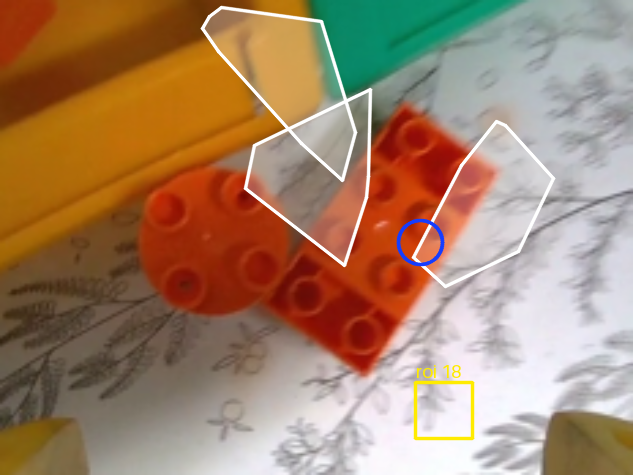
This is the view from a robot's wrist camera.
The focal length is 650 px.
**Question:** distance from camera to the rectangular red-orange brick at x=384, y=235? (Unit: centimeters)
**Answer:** ~16.1 centimeters

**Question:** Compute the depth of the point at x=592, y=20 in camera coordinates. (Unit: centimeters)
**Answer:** ~19.7 centimeters

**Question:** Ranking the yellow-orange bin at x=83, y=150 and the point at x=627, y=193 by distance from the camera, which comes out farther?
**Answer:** the point at x=627, y=193

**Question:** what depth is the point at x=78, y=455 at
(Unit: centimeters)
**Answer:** ~9.3 centimeters

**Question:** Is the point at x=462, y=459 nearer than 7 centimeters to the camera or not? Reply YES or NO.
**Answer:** NO

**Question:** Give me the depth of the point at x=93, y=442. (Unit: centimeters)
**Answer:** ~16.4 centimeters

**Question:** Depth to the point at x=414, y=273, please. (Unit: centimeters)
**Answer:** ~15.8 centimeters

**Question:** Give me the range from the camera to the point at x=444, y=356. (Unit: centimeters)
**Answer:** ~18.0 centimeters

